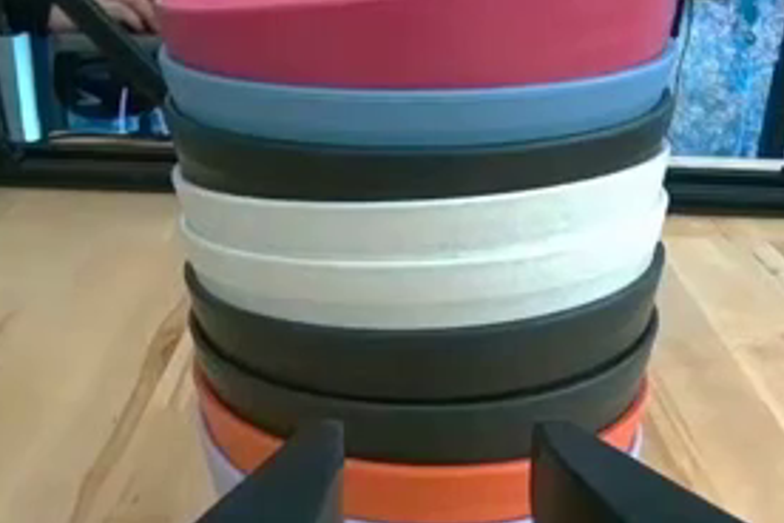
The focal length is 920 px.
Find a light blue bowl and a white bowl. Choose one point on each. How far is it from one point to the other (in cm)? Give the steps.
Light blue bowl: at (561, 109), depth: about 21.3 cm
White bowl: at (529, 279), depth: about 22.9 cm
Offset in the image plane: about 3.9 cm
Depth offset = 22.9 - 21.3 = 1.6 cm
Distance = sqrt(offset in the image plane^2 + depth offset^2) = sqrt(3.9^2 + 1.6^2) = 4.2 cm
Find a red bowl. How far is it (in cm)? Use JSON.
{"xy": [529, 9], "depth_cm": 20.1}
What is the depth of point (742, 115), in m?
3.48
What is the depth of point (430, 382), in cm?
23.7
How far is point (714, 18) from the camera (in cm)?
340.2
